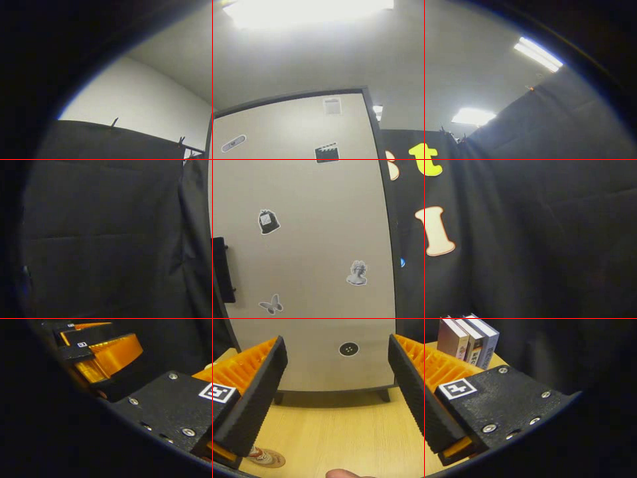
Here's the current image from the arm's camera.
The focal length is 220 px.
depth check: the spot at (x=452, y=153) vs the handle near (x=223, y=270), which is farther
the spot at (x=452, y=153)
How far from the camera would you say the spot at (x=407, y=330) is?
89 centimeters
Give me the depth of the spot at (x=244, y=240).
41 centimeters
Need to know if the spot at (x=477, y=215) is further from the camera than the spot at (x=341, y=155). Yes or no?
yes
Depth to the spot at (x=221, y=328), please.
101 centimeters
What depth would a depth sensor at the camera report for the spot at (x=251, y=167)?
40 centimeters
